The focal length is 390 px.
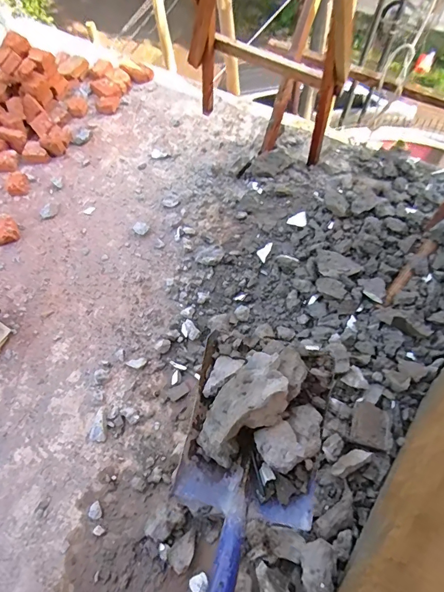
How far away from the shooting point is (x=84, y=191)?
1876 millimetres

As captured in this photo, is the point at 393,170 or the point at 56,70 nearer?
the point at 393,170

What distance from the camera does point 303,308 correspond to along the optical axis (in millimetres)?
1486

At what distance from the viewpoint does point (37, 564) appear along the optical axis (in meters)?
1.124

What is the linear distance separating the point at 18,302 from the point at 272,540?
4.212ft

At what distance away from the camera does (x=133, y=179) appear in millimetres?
1885

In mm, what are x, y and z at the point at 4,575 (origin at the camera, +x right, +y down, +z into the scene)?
(-638, 823, 1111)

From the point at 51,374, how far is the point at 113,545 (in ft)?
2.062

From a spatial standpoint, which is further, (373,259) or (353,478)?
(373,259)

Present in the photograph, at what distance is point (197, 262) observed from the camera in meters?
1.636

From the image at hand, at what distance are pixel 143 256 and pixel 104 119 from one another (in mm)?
892

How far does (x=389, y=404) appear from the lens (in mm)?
1237

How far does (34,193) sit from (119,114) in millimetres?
629

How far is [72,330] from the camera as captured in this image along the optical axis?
1.525 meters

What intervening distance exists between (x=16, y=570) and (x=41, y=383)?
0.579 metres

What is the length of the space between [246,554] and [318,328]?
29.82 inches

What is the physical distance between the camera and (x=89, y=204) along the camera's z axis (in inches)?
72.49

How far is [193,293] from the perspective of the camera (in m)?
1.565

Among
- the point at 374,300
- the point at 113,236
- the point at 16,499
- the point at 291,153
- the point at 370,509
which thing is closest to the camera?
the point at 370,509

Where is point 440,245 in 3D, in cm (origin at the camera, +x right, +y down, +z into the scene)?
(81.8, -18.7, 149.3)

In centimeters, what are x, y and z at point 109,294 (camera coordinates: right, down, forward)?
(-45.8, -0.4, 159.7)

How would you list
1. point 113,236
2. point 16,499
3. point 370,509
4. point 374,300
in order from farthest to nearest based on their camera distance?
point 113,236
point 374,300
point 16,499
point 370,509

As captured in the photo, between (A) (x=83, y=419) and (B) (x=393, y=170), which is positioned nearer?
(A) (x=83, y=419)
